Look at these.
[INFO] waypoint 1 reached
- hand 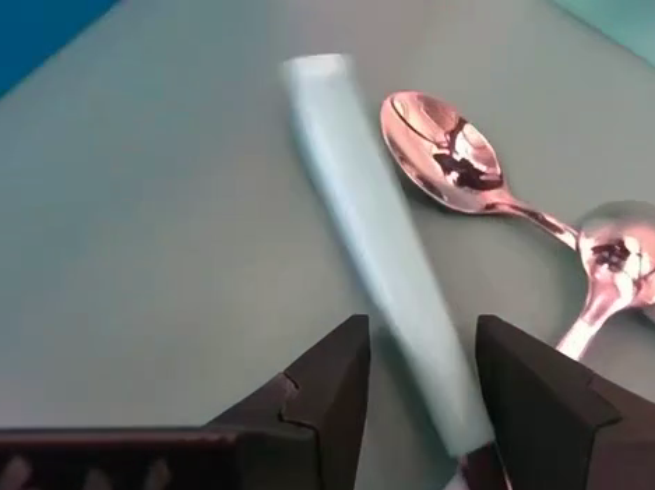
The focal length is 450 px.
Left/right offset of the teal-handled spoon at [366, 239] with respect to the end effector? 14 millimetres to the left, more or less.
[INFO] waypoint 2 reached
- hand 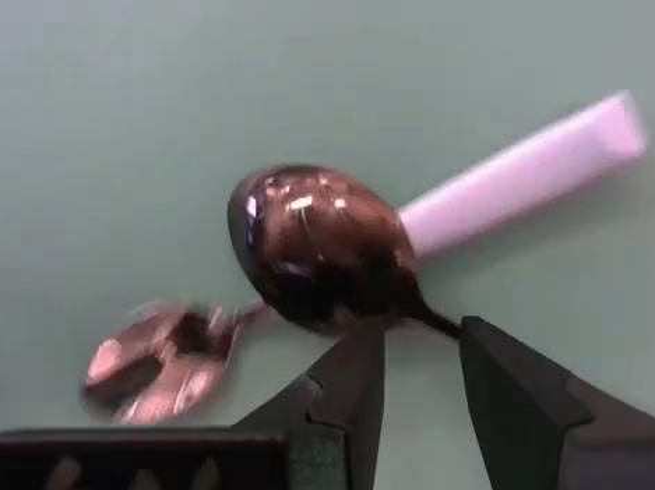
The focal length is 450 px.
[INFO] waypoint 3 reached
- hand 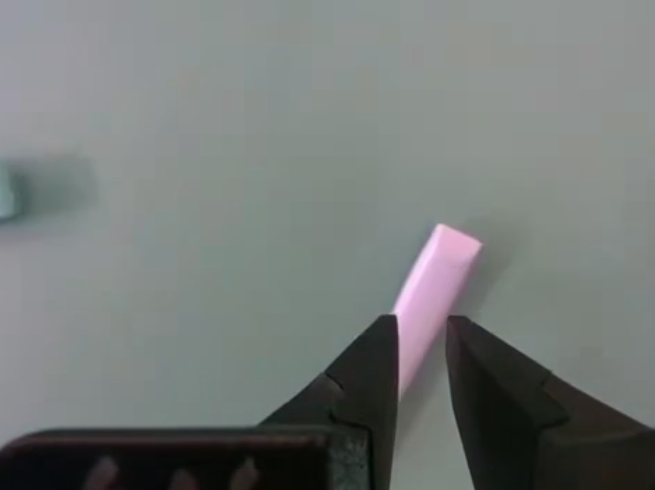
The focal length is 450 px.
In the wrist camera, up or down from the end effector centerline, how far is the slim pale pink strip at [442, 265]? Roughly 5 millimetres up.
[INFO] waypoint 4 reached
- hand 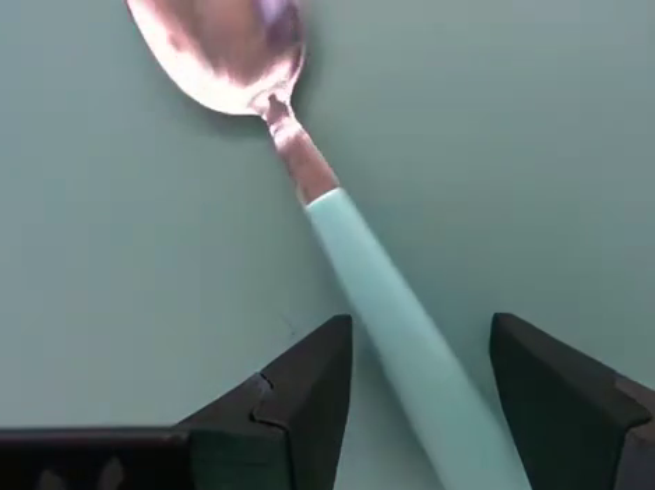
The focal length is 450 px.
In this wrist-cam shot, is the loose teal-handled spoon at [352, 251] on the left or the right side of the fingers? Left!
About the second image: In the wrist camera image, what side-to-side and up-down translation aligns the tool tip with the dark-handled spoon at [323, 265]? 24 millimetres to the left and 17 millimetres up to line up with the dark-handled spoon at [323, 265].
